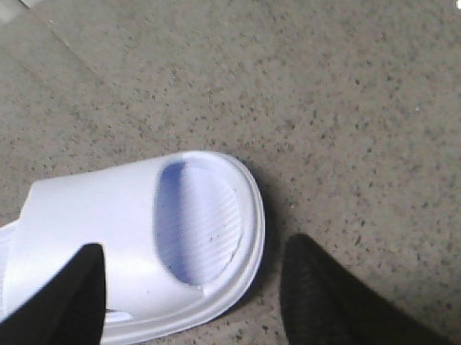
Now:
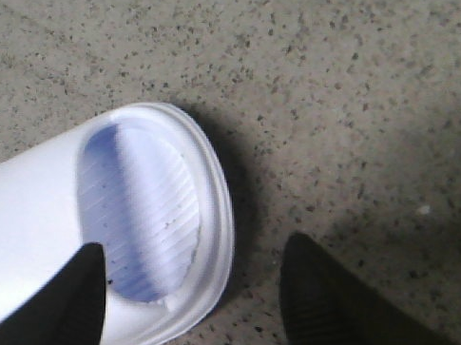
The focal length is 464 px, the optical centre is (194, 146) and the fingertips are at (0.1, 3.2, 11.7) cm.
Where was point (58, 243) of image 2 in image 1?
[133, 236]
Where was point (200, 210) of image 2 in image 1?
[241, 228]
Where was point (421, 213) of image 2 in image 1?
[397, 261]
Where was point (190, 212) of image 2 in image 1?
[232, 230]
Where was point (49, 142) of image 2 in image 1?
[133, 163]
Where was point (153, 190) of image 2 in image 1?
[204, 214]
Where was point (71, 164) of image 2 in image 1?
[151, 181]
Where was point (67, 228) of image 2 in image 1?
[143, 226]
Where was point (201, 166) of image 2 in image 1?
[249, 199]
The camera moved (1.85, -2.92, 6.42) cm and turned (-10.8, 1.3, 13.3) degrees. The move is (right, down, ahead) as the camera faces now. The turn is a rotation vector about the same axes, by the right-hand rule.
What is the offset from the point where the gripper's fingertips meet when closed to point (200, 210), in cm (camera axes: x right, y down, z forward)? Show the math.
Match in image 1: (241, 228)
Lens distortion: small
Without the rotation = (241, 228) rotated by (10.8, -1.3, -13.3) degrees = (237, 129)
Parallax in y = 129 - 210 = -81 px
Pixels from centre = 129 - 146 = -17 px
Depth = (focal length * move down - pixels from centre * move ahead) / parallax = (464 * (-2.92) - (-17) * 6.42) / (-81) = (-1354.88 - (-109.14)) / (-81) = -1245.74 / (-81) = 15.4 cm
Right of the camera = (x - centre x) * depth / focal length = (200 - 194) * 15.4 / 464 = 0.2 cm
Down from the camera = (y - centre y) * depth / focal length = (210 - 146) * 15.4 / 464 = 2.1 cm
From the fingertips = (right, down, depth) - fingertips = (0.2, 2.1, 15.4) - (0.1, 3.2, 11.7) = (0.1, -1.1, 3.7) cm
Between the fingers? no
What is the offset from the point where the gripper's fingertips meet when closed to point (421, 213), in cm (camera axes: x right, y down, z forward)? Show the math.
Match in image 1: (397, 261)
Lens distortion: small
Without the rotation = (397, 261) rotated by (10.8, -1.3, -13.3) degrees = (391, 125)
Parallax in y = 125 - 213 = -88 px
Pixels from centre = 125 - 146 = -21 px
Depth = (focal length * move down - pixels from centre * move ahead) / parallax = (464 * (-2.92) - (-21) * 6.42) / (-88) = (-1354.88 - (-134.82)) / (-88) = -1220.06 / (-88) = 13.9 cm
Right of the camera = (x - centre x) * depth / focal length = (421 - 194) * 13.9 / 464 = 6.8 cm
Down from the camera = (y - centre y) * depth / focal length = (213 - 146) * 13.9 / 464 = 2.0 cm
From the fingertips = (right, down, depth) - fingertips = (6.8, 2.0, 13.9) - (0.1, 3.2, 11.7) = (6.7, -1.2, 2.2) cm
Between the fingers? no
